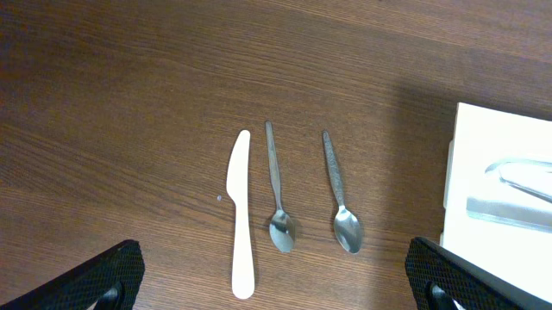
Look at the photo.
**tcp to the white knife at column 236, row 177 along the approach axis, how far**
192 millimeters

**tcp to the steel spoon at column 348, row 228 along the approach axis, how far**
163 millimeters

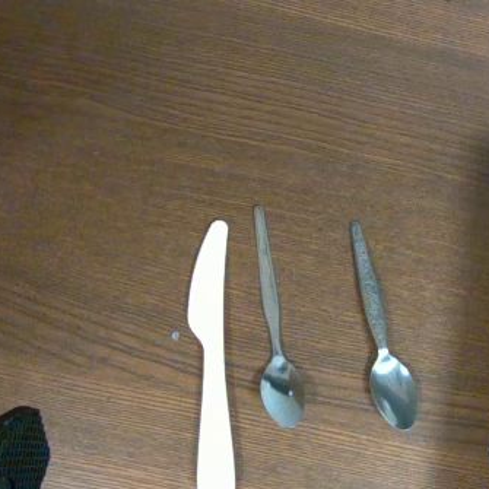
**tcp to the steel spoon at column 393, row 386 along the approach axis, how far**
163 millimeters

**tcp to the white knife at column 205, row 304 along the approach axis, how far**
191 millimeters

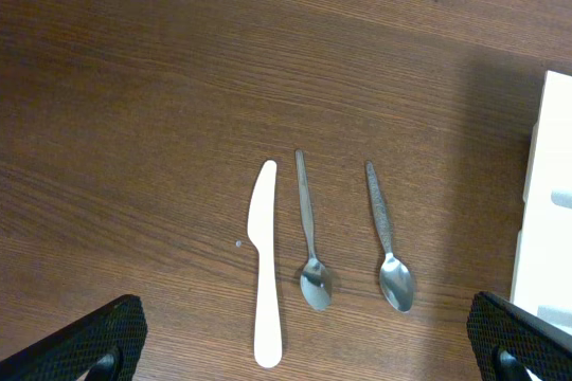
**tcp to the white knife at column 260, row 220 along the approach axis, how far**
191 millimeters

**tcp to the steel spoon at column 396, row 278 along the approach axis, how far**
164 millimeters

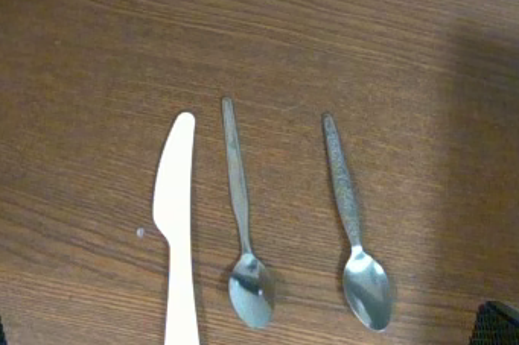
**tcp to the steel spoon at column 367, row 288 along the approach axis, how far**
162 millimeters

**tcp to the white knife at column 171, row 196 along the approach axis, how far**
192 millimeters

